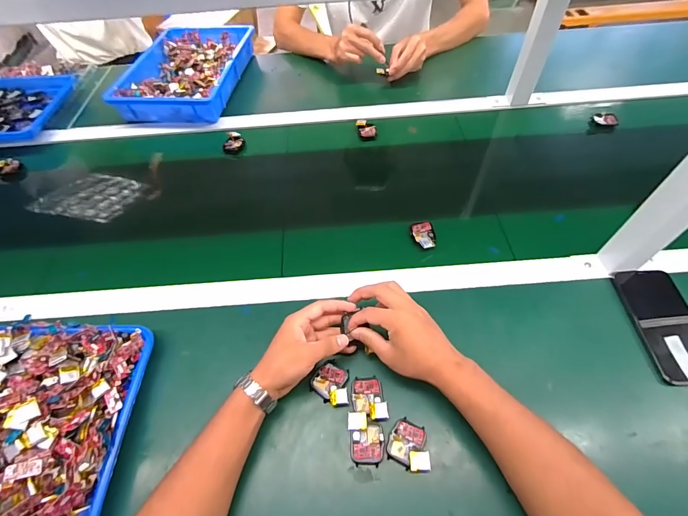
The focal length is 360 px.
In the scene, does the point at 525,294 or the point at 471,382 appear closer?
the point at 471,382

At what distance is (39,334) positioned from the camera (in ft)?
1.517

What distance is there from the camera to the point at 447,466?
0.397 meters

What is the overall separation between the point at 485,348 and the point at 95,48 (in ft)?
4.173

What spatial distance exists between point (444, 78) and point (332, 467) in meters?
0.944

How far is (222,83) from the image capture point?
2.524 ft

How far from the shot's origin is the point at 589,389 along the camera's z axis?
432 mm

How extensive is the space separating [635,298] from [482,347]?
0.249 m

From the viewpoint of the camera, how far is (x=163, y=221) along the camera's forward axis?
1.073m

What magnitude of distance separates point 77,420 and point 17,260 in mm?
1113

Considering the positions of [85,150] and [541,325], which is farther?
[85,150]

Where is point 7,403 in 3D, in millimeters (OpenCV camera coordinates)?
(-363, 157, 383)

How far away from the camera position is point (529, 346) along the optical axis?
46.9cm

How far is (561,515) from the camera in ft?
1.039

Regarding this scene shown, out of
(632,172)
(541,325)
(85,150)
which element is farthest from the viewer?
(85,150)

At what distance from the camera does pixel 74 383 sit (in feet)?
1.399

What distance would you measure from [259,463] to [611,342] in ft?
1.521

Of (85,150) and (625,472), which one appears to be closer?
(625,472)

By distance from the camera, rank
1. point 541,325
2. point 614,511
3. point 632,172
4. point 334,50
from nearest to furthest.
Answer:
point 614,511 → point 541,325 → point 632,172 → point 334,50

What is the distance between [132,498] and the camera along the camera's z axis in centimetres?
40.5

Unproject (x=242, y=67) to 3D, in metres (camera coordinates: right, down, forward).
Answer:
(-0.247, -0.465, 0.869)

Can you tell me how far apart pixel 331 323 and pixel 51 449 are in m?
0.332

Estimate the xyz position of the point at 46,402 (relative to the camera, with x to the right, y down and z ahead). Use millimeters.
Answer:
(-329, 160, 393)
